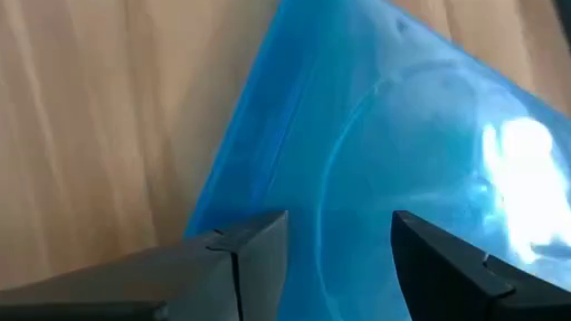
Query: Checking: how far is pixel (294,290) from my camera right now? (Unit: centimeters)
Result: roughly 12.5 centimeters
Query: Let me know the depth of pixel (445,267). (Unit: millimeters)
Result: roughly 70 millimeters
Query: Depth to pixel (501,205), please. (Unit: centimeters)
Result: roughly 15.9 centimeters
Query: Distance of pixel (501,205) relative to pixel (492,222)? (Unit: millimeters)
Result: roughly 9 millimeters
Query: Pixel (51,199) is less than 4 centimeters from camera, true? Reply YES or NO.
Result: NO
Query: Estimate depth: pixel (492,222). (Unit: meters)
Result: roughly 0.157 meters
